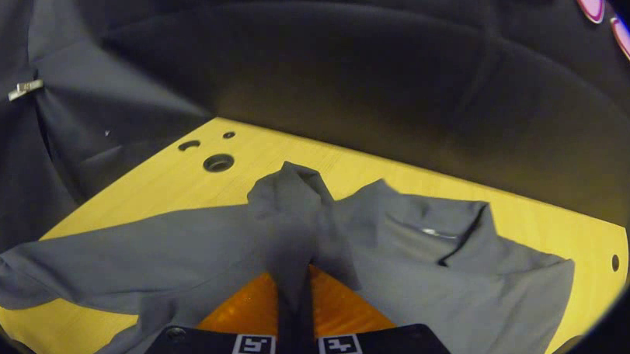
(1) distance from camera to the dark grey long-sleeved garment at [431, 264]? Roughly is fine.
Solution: Approx. 23 cm.
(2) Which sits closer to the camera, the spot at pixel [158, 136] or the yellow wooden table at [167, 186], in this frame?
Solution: The yellow wooden table at [167, 186].
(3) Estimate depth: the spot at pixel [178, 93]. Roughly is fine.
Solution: Approx. 45 cm.
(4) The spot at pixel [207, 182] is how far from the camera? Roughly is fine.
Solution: Approx. 35 cm.
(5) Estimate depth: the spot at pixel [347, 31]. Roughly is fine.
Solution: Approx. 22 cm.
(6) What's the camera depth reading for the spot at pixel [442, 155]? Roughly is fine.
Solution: Approx. 33 cm.
